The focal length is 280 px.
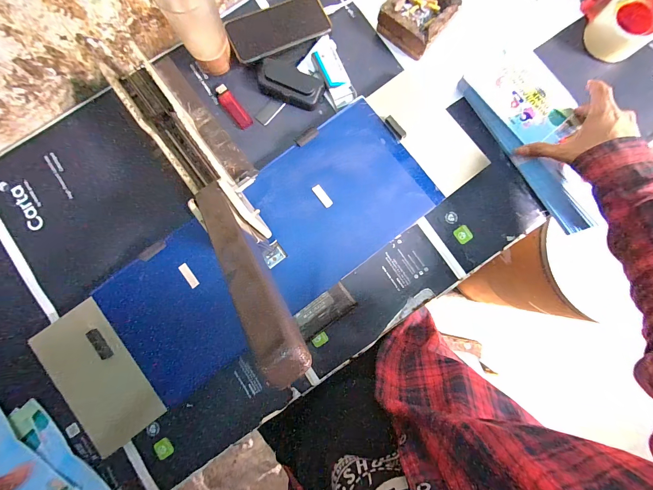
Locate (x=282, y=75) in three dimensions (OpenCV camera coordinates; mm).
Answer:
(-74, -280, 464)

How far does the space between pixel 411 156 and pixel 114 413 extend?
0.590 metres

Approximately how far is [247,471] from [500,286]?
4.056 feet

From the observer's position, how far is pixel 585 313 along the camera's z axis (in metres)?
0.649

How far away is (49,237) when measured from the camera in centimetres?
45.7

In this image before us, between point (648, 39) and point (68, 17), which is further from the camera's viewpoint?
point (648, 39)

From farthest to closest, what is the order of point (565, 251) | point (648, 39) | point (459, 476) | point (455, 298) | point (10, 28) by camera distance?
1. point (455, 298)
2. point (565, 251)
3. point (648, 39)
4. point (10, 28)
5. point (459, 476)

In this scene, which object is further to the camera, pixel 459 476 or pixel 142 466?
pixel 142 466

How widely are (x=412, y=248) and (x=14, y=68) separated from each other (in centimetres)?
65.8

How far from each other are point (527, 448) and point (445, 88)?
1.584 feet

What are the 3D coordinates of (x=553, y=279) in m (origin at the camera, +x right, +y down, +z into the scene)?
(0.551, 0.083, 0.678)

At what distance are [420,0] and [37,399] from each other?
870mm

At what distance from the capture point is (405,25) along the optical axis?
17.59 inches

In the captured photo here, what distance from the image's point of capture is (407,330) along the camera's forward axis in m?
0.490

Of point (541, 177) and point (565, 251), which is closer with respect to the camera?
point (541, 177)

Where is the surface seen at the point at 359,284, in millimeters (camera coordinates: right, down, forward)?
(52, 62, 443)

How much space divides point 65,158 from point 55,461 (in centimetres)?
47.3

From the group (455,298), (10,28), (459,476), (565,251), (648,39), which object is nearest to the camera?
(459,476)

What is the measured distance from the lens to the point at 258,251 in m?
0.411

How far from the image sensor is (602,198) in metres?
0.345

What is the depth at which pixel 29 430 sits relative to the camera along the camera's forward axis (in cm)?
41.7

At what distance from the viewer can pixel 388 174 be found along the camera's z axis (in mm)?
449

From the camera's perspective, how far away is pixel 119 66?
0.485 metres
